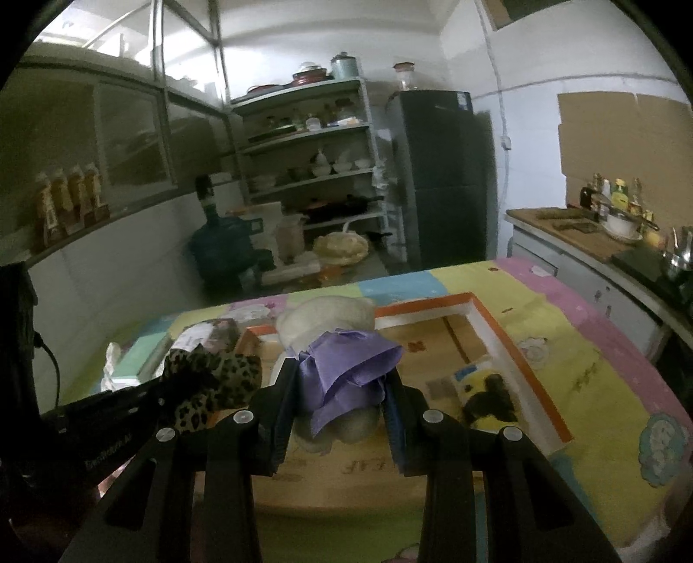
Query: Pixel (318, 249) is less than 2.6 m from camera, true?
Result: yes
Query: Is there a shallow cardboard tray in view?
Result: yes
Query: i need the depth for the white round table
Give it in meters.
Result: not visible
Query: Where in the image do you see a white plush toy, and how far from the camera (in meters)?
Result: (325, 316), 0.14 m
